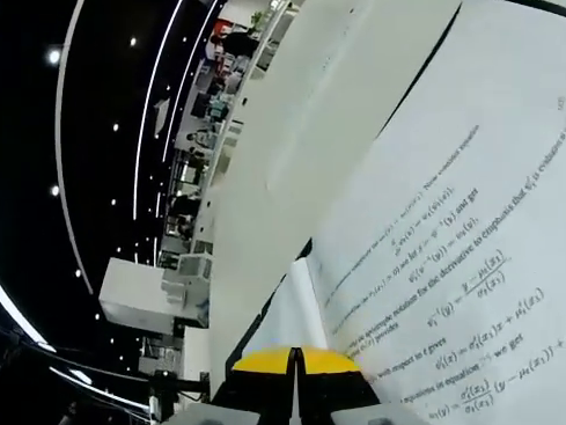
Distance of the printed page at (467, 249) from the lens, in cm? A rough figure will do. Roughly 5 cm
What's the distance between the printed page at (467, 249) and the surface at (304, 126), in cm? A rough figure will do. Roughly 21 cm
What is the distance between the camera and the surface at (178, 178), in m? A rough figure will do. Roughly 5.13 m
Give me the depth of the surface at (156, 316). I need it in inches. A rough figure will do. Roughly 138 in
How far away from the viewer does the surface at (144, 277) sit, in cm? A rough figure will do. Roughly 385 cm
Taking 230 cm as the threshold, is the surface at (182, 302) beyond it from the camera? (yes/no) Yes
